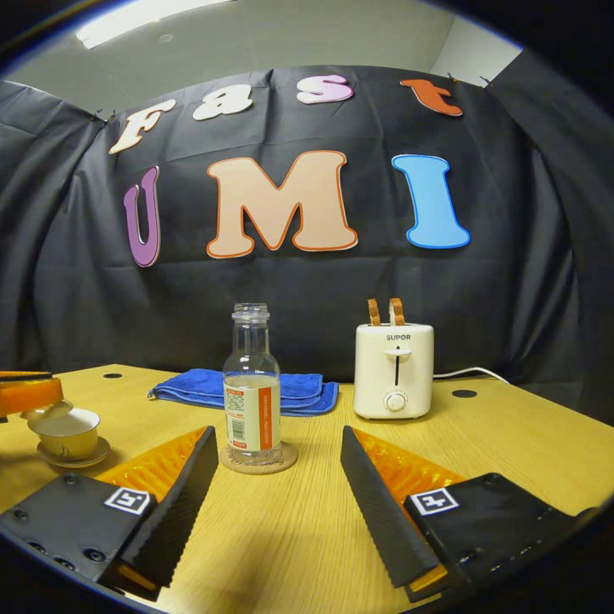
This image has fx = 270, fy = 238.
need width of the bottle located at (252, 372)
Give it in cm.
5.4 centimeters
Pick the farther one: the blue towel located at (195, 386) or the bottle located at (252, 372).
My answer is the blue towel.
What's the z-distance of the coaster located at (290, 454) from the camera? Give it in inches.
11.1 inches or so.
